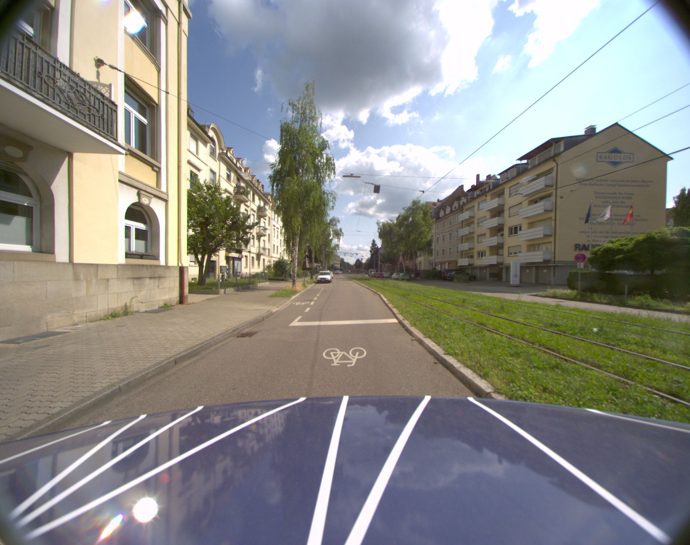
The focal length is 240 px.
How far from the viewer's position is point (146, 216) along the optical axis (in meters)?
8.49

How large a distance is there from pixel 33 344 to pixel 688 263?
26011 millimetres

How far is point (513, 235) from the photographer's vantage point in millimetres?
33777

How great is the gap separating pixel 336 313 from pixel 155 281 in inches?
256

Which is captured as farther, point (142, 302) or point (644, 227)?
point (644, 227)

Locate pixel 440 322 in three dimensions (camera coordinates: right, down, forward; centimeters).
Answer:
(278, 141, 717)

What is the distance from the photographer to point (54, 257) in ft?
18.2

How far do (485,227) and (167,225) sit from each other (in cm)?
4129

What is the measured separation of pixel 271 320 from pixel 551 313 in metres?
10.4

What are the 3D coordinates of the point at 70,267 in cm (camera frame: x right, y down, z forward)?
(-663, -18, 582)

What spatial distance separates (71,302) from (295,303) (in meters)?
8.03

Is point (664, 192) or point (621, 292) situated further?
point (664, 192)

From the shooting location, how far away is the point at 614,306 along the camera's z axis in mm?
12748

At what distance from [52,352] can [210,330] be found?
9.01 feet

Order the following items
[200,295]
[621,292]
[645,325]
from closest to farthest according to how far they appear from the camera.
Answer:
[645,325], [200,295], [621,292]

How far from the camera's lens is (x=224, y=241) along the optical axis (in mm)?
14675

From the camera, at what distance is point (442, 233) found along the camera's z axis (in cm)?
5626

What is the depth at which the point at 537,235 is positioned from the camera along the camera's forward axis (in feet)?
93.0

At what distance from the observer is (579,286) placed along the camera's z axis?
1840 centimetres

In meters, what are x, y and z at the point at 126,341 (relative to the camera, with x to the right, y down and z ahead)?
(-4.91, 1.46, 5.40)

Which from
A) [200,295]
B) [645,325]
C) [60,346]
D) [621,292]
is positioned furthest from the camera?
[621,292]

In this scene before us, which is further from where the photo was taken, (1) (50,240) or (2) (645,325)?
(2) (645,325)

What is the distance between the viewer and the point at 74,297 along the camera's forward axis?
19.2ft
